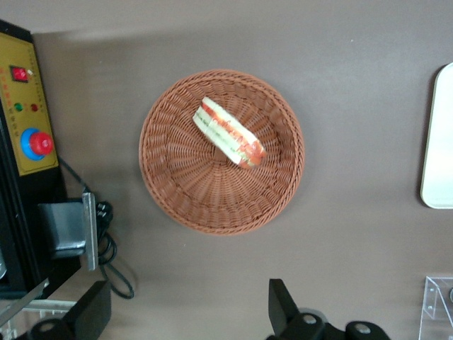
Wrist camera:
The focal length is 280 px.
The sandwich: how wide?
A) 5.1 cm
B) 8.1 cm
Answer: A) 5.1 cm
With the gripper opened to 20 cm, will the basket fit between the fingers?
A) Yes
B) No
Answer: B) No
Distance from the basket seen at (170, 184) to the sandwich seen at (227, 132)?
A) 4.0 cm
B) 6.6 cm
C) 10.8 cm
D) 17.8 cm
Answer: D) 17.8 cm
